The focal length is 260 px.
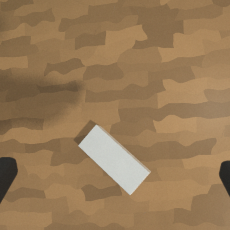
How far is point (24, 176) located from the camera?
37.6 cm

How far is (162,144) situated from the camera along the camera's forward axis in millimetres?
337

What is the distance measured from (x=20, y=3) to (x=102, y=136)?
10.19 inches

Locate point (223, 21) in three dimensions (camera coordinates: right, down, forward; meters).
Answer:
(0.143, -0.123, 0.343)

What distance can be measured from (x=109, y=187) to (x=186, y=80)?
6.86 inches

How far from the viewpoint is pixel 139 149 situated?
34.3 cm

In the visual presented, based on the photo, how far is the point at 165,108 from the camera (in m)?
0.343

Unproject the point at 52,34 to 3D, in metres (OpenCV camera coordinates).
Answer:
(-0.093, -0.121, 0.401)

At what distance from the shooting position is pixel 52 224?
35.5 centimetres

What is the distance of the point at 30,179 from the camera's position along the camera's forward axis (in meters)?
0.373

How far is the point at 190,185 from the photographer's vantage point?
32.1 centimetres

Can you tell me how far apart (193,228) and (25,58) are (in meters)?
0.336

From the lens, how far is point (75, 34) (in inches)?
15.44

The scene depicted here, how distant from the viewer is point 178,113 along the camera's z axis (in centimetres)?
33.8

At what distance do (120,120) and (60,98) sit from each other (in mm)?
96

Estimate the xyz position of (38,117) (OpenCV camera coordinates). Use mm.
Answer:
(-111, 3, 385)
